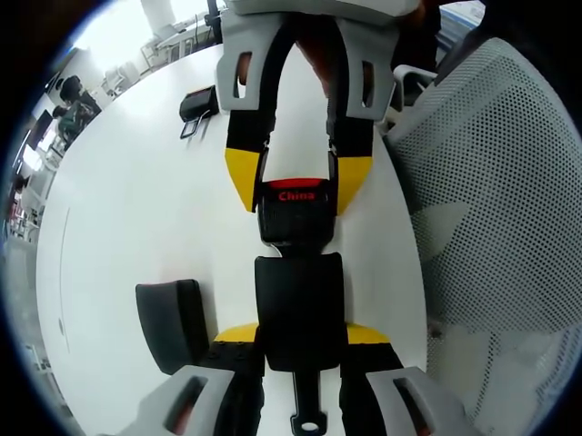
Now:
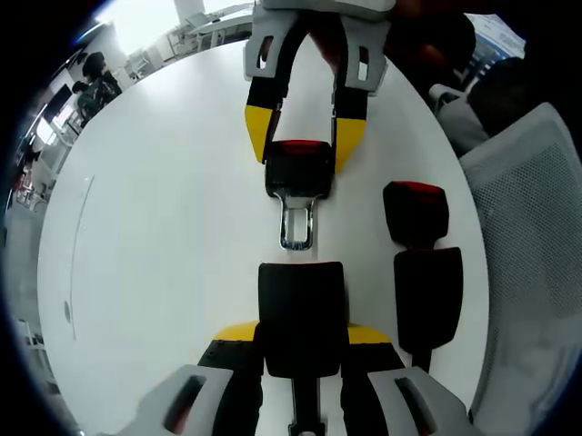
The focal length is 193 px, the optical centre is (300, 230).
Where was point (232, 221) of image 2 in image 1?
[140, 236]
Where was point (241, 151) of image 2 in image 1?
[151, 174]
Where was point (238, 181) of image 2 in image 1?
[146, 201]
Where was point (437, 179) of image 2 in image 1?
hidden
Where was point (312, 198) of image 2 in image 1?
moved
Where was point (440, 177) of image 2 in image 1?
hidden
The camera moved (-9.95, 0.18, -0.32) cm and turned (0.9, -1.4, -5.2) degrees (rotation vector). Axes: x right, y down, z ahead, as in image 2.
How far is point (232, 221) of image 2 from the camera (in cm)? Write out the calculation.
In image 1: (140, 236)
Lens distortion: too large to triangulate
Depth ≈ 14.9 cm
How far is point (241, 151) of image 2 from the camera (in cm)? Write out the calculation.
In image 1: (151, 174)
Lens distortion: too large to triangulate
Depth ≈ 17.0 cm
